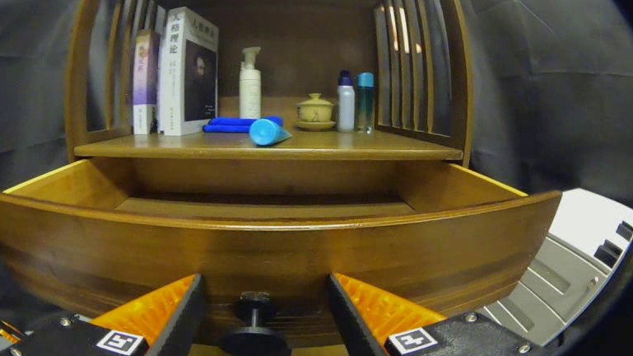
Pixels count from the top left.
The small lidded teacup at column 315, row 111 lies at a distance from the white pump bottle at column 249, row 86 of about 14.3cm.
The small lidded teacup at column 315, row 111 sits 50.6cm from the camera.
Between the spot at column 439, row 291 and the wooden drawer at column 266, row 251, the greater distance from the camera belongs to the spot at column 439, row 291.
